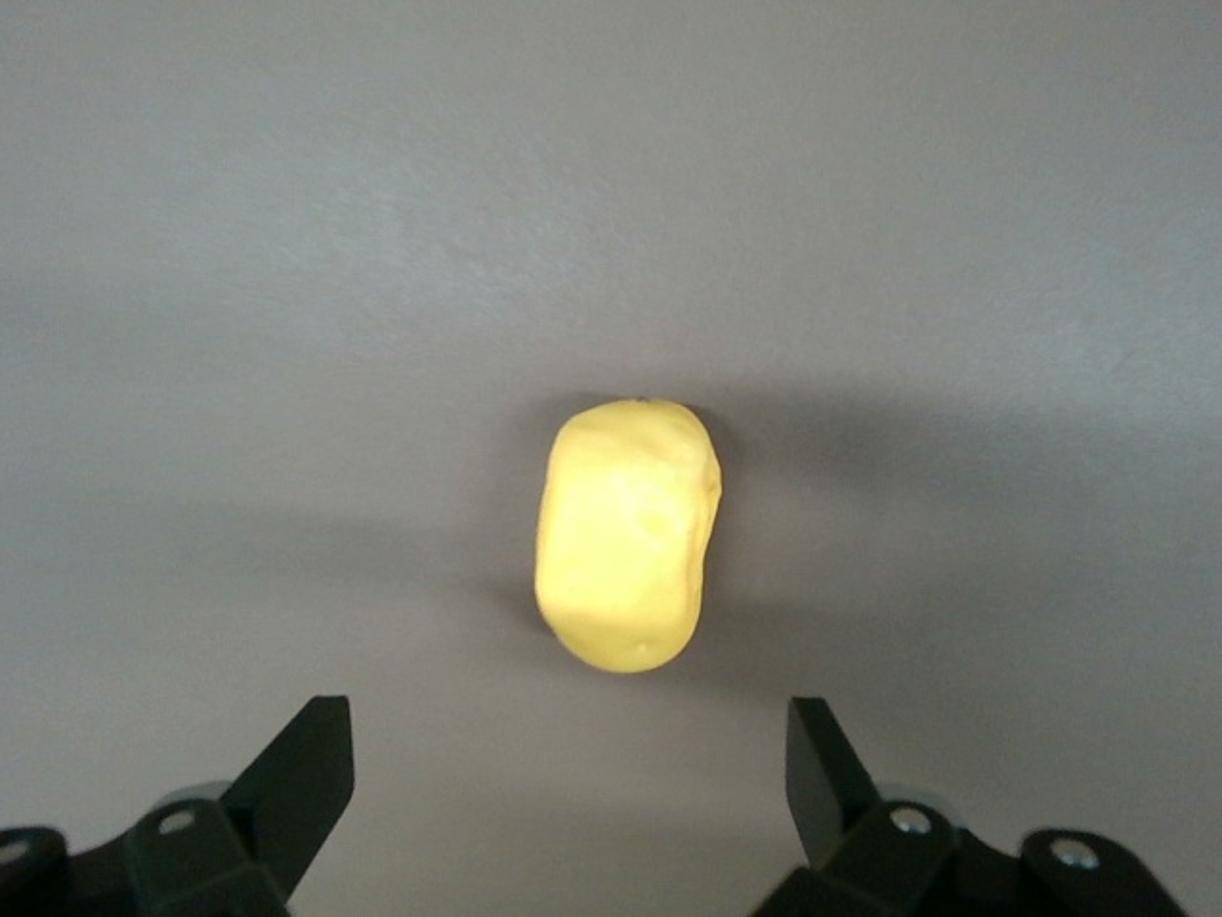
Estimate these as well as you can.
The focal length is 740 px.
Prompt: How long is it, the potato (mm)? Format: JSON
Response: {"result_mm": 88}

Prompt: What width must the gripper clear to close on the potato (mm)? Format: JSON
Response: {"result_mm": 53}

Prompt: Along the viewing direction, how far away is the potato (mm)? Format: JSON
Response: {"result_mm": 223}

